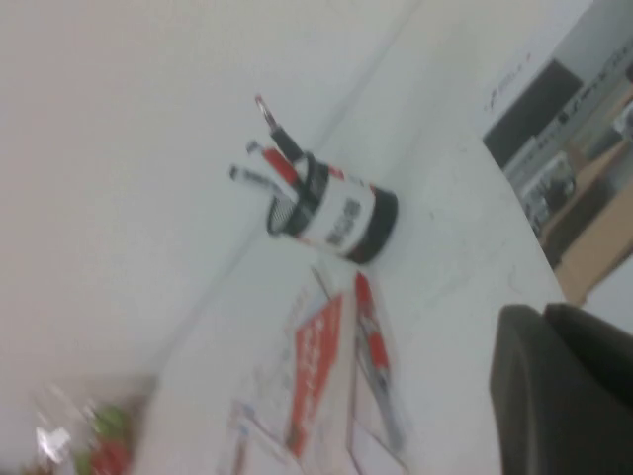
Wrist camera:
Relative to the camera, pixel (364,400) sits at a depth of 496 mm.
Of pixel (134,398) and pixel (250,378), the one sitting further away is pixel (134,398).
Subtracting the depth of pixel (500,112) from that of pixel (135,287) gives 691 mm.
